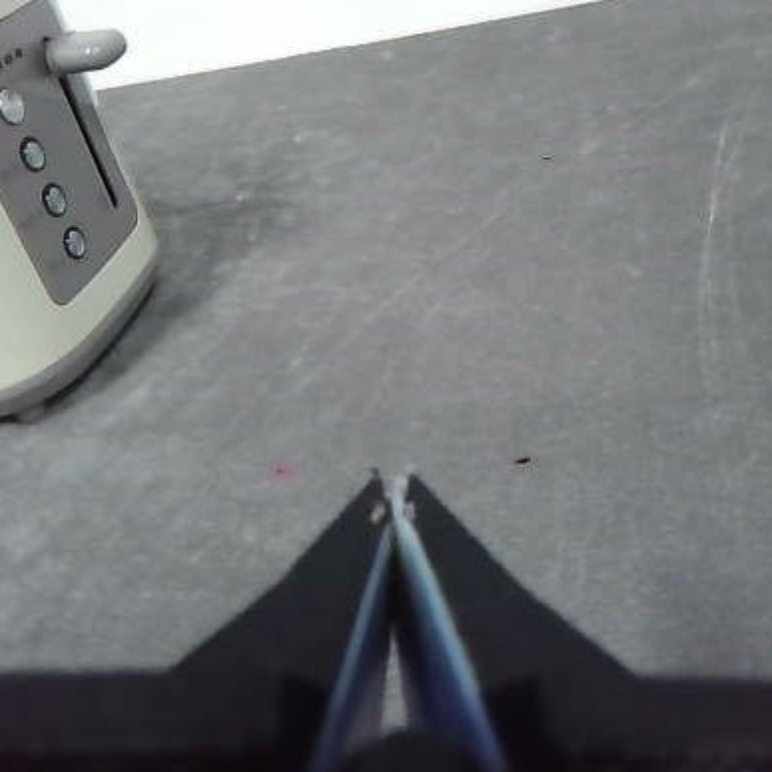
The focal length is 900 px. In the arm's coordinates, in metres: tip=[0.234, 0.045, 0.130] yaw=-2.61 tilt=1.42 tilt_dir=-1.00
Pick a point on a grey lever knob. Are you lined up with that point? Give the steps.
Grey lever knob: pixel (84, 50)
Spot straight below the gripper: below the image
Offset right in the image ≈ -0.127 m
Offset up in the image ≈ 0.285 m
Image right, in the arm's axes = (cos(yaw), sin(yaw)) = (cos(-2.61), sin(-2.61)) = (-0.862, -0.507)
Image up, in the arm's axes = (-sin(yaw), cos(yaw)) = (0.507, -0.862)
Move = offset right × image right + offset up × image up = -0.127 × (-0.862, -0.507) + 0.285 × (0.507, -0.862) = (0.254, -0.181) m
New position = tip + move = (0.234, 0.045) + (0.254, -0.181) = (0.488, -0.136) m
Length of the move = √(0.254² + (-0.181)²) = 0.312 m
Lined up (within 0.02 m)? 0.312 ≥ 0.02, so no
